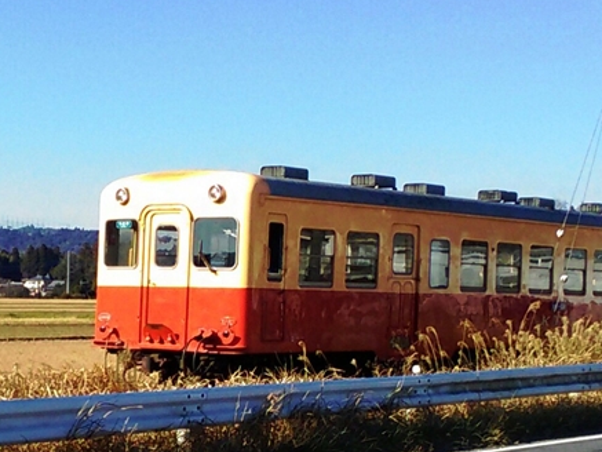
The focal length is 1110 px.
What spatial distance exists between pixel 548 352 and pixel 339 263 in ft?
10.7

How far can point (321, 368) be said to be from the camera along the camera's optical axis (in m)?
15.5

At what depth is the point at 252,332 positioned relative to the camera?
46.8ft

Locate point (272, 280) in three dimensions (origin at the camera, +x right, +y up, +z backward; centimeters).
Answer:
(-38, -71, -1450)

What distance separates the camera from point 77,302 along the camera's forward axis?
226ft

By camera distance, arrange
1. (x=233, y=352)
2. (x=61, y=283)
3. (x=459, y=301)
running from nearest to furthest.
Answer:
1. (x=233, y=352)
2. (x=459, y=301)
3. (x=61, y=283)

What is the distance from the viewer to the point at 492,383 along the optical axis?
40.5ft

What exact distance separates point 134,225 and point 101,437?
283 inches

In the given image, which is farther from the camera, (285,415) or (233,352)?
(233,352)

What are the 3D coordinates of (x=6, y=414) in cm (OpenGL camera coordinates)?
(-215, -137, -815)

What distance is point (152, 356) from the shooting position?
608 inches

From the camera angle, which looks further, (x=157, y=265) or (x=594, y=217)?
(x=594, y=217)

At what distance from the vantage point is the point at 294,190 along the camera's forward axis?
14804mm

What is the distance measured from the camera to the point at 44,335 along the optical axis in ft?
112

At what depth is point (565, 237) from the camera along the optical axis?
63.8 ft

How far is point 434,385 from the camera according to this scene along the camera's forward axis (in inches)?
463

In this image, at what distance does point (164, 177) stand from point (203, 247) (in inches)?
50.8

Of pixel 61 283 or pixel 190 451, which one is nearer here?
pixel 190 451

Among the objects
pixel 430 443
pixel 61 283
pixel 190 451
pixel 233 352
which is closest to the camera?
pixel 190 451

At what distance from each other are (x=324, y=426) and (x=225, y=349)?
4.15 meters

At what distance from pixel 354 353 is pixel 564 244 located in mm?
5431

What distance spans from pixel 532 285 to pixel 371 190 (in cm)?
420

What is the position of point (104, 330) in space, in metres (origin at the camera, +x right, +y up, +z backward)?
(-2.79, -1.48, -15.87)
